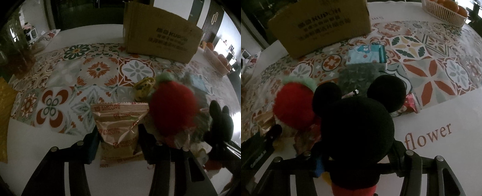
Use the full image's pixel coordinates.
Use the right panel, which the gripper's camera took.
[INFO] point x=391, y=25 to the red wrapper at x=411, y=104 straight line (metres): 0.265
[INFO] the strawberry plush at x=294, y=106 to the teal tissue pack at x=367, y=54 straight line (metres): 0.143
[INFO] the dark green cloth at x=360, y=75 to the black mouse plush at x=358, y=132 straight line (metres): 0.108
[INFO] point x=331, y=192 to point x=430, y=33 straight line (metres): 0.445
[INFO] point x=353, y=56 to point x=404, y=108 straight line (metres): 0.123
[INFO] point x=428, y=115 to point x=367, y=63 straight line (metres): 0.129
